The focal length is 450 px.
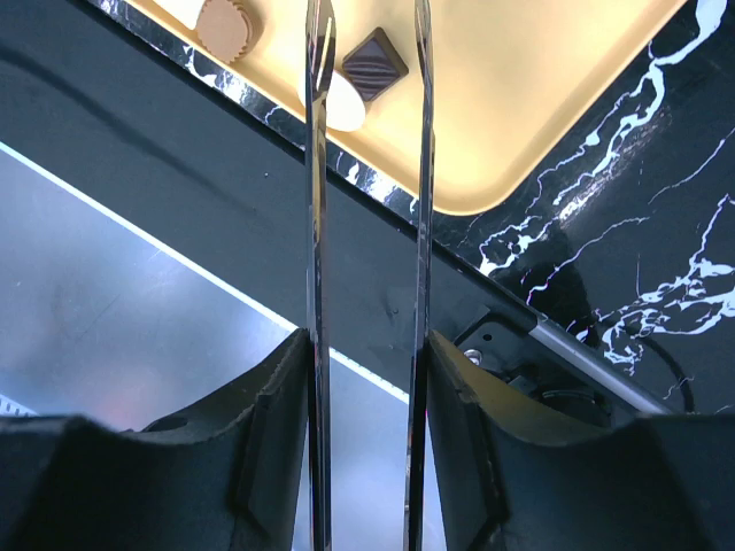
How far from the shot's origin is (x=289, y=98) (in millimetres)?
252

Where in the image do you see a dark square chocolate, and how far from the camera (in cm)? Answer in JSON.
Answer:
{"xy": [376, 66], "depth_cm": 22.6}

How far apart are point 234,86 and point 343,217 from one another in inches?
3.97

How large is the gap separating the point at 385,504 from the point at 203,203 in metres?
0.35

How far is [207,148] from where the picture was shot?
286 mm

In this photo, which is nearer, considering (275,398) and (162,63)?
(275,398)

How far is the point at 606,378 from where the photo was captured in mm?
324

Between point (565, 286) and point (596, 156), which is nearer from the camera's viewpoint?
point (596, 156)

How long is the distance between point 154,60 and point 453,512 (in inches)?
11.23

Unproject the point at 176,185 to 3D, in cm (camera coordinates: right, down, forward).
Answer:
(-13.3, -6.5, 30.5)

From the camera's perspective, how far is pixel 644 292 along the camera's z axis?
0.923ft

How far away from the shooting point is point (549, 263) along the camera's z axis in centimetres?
28.4

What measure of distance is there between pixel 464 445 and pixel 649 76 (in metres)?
0.22

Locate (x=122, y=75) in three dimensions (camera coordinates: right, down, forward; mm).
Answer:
(-152, -125, 271)

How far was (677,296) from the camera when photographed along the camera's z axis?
0.28 meters

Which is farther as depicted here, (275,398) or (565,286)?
(565,286)

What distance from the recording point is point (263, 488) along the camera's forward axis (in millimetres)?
82

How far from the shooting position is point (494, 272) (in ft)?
0.97
